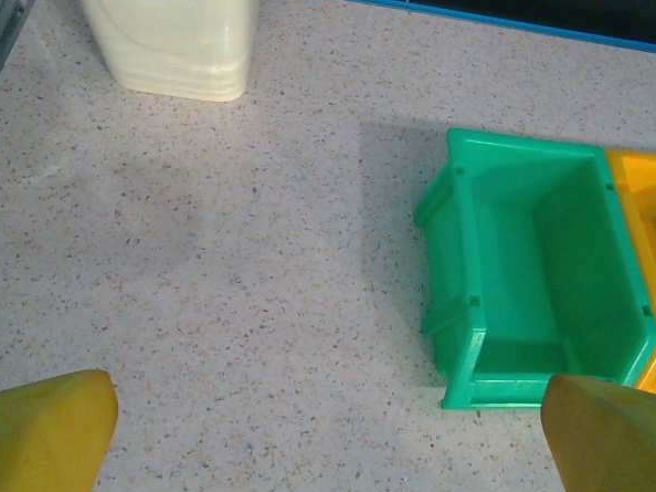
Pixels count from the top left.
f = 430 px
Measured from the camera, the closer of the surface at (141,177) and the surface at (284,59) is the surface at (141,177).
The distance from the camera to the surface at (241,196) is 338mm.
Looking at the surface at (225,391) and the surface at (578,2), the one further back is the surface at (578,2).
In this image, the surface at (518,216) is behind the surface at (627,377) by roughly 98mm.
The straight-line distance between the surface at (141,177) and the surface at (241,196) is 78mm.
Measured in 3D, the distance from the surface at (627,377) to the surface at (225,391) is 254mm.
